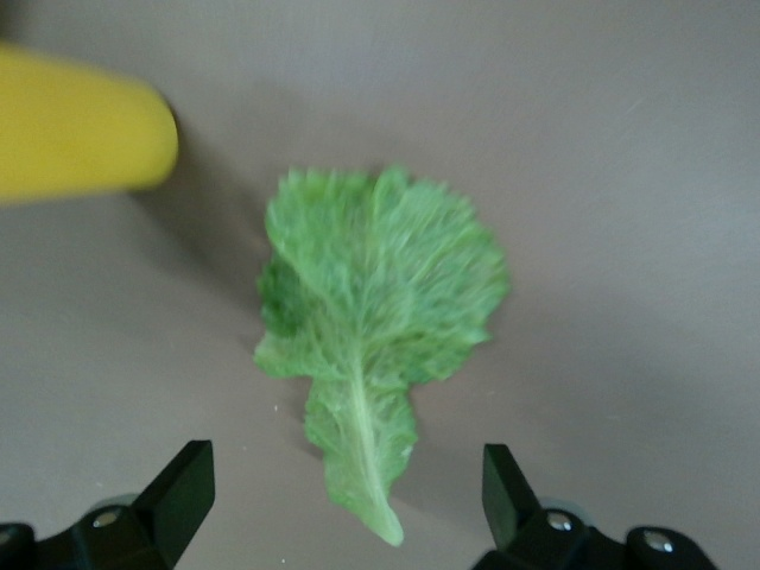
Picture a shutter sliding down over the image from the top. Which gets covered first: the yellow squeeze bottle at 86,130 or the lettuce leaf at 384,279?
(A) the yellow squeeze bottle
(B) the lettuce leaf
A
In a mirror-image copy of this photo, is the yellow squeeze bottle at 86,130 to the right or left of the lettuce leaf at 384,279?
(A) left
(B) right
B
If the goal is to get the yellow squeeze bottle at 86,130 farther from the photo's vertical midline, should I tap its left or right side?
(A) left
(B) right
B
